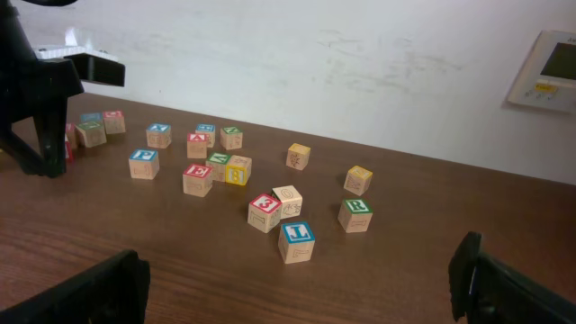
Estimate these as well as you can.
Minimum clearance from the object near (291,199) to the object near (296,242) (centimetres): 3.9
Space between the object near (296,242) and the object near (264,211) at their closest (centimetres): 2.3
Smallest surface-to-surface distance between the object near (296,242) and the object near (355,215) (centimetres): 6.7
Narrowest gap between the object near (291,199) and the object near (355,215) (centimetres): 5.0
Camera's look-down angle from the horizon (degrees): 29
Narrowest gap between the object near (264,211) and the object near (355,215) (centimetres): 8.2
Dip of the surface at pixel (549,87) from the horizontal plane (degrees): 88
